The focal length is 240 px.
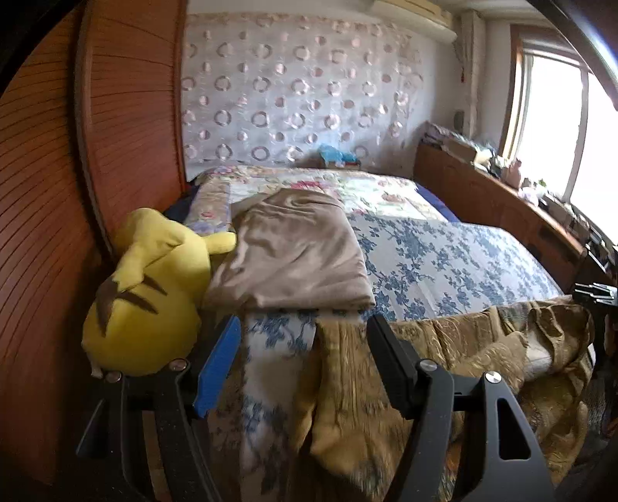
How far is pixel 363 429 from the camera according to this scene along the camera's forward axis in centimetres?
13.7

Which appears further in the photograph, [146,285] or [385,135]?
[385,135]

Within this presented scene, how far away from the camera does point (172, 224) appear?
42.3 cm

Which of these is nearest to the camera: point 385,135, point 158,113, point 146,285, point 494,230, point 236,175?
point 146,285

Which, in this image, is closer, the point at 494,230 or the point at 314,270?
the point at 314,270

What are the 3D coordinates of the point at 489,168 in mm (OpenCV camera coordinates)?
(1469, -722, 1353)

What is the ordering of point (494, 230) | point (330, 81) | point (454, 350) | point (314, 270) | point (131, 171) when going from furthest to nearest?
point (330, 81) > point (131, 171) > point (494, 230) > point (314, 270) > point (454, 350)

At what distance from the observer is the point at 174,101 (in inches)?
30.42

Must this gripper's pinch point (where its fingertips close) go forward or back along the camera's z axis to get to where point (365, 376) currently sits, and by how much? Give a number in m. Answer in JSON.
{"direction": "forward", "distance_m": 0.040}

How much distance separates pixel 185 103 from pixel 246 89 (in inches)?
19.92

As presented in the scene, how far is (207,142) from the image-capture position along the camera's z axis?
5.553 ft

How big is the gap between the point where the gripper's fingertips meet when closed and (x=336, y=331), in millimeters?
73

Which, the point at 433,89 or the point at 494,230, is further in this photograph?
the point at 433,89

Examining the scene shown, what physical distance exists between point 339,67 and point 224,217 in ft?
5.394

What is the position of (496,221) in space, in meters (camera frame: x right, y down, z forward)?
(1.319, -0.265, 1.212)

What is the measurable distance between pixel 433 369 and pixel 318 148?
2076mm

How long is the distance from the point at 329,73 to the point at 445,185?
1329 mm

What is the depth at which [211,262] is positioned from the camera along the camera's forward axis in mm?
546

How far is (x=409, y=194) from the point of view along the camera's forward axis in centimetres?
126.4

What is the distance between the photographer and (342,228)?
319 mm

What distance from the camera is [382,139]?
6.117 ft

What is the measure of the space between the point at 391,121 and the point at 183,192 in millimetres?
1780

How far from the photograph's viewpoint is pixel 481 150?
1327mm

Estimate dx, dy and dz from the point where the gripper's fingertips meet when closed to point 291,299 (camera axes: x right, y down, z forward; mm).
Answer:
(-10, 4, 103)

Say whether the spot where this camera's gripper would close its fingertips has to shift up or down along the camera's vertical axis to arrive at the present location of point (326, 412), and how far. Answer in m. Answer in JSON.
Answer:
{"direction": "down", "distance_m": 0.074}

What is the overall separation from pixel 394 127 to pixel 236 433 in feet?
7.513

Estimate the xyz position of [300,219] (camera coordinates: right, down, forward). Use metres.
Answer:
(-0.003, -0.056, 0.328)
